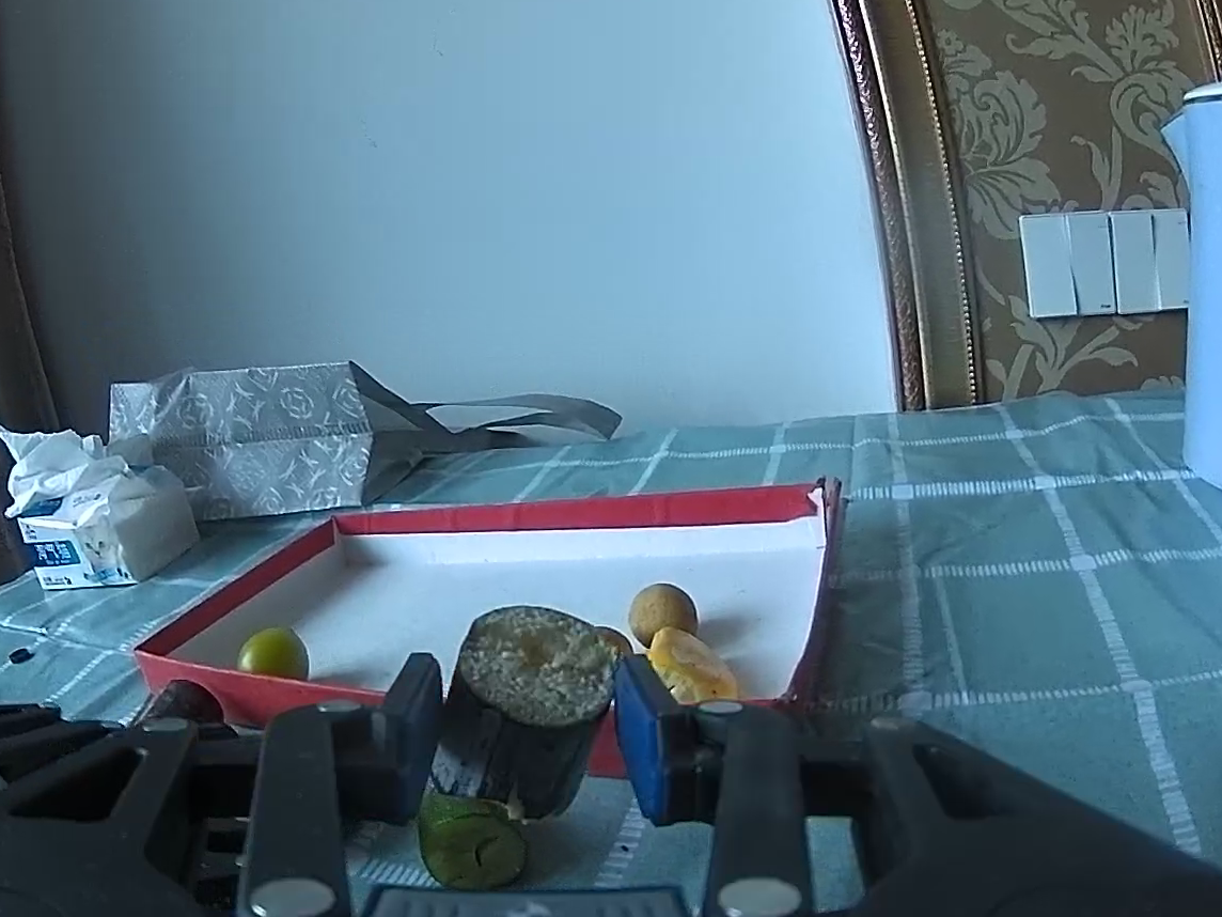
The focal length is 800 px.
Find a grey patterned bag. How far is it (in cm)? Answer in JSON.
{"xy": [261, 440], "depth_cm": 65.2}
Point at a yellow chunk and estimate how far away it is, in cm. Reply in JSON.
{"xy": [688, 667], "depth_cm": 27.3}
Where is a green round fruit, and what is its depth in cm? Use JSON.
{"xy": [272, 653], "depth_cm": 34.7}
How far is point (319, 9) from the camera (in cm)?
82.2
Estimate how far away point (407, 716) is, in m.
0.103
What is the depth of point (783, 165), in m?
0.702
